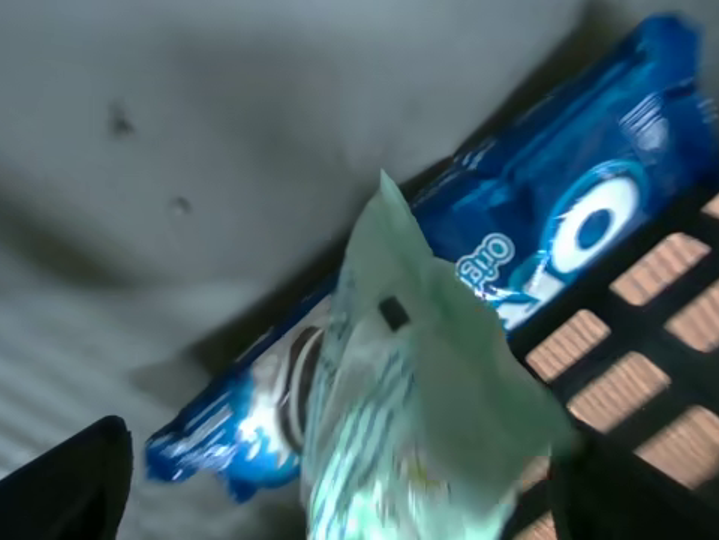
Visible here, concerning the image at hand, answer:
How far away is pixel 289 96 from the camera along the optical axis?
0.489 ft

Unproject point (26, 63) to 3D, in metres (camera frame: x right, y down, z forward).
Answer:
(-0.095, -0.058, 0.132)

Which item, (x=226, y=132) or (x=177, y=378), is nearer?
(x=226, y=132)

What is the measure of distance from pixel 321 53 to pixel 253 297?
0.08 meters

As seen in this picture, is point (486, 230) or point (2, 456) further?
point (2, 456)

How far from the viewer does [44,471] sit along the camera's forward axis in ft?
0.22

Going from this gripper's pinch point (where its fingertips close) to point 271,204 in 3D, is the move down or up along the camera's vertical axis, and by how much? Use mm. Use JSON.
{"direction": "up", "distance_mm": 56}

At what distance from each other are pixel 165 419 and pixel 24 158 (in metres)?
0.10

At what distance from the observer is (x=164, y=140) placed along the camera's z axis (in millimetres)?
147

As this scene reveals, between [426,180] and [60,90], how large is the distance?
0.380 feet

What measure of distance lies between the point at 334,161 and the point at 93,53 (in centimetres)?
7.7

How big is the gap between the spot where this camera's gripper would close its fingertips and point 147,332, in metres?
0.10

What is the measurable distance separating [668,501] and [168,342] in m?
0.15

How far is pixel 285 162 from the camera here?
156mm

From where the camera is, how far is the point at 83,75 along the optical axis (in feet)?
0.45

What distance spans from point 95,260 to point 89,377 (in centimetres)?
4.7

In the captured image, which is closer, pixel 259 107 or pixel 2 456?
pixel 259 107

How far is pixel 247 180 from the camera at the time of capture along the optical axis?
0.513 ft

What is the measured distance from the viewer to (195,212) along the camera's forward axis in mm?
157

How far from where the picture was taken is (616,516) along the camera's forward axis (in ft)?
0.22

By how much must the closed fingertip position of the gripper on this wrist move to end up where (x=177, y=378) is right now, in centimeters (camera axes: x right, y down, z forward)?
(-6.2, 0.7, 8.4)

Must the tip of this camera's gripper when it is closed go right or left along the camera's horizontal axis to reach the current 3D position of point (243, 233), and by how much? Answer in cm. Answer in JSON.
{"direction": "left", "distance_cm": 3.3}

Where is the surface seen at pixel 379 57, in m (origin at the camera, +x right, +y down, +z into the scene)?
(0.006, -0.065, 0.149)

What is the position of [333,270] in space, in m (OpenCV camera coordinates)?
(-0.010, 0.000, 0.173)

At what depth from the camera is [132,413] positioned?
180mm
